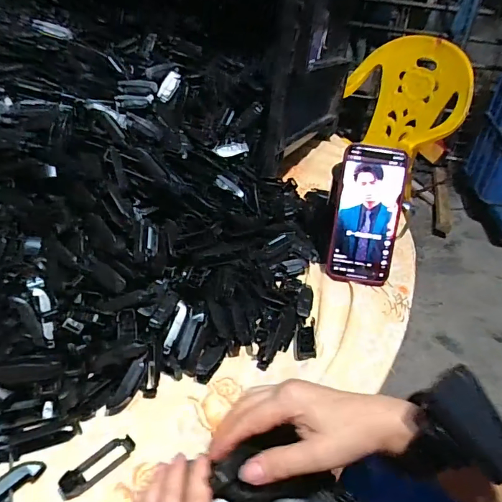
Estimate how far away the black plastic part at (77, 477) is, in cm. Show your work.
Opposite edges: (59, 493), (133, 440)
Actual size ≈ 7.0 cm
Apparent size = √((133 - 59)² + (493 - 440)²) = 91 px
Focal length ≈ 430 px
Depth = focal length × actual size / apparent size = 430 × 7.0 / 91 = 33.1 cm
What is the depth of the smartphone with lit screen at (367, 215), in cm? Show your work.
Opposite edges: (376, 146), (356, 282)
Actual size ≈ 16.7 cm
Apparent size = √((376 - 356)² + (282 - 146)²) = 137 px
Depth = focal length × actual size / apparent size = 430 × 16.7 / 137 = 52.4 cm
